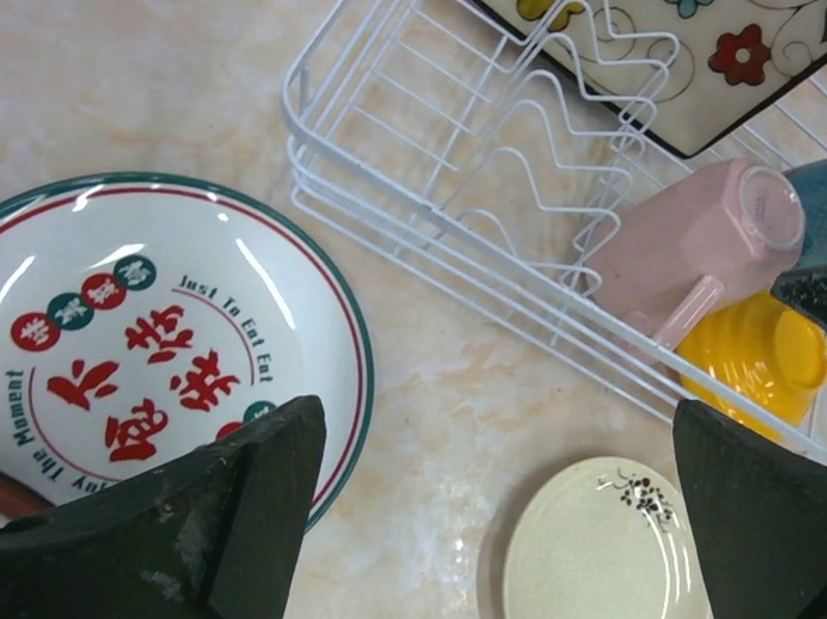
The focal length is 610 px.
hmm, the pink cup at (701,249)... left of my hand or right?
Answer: right
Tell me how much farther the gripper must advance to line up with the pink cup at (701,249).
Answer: 15.8 cm
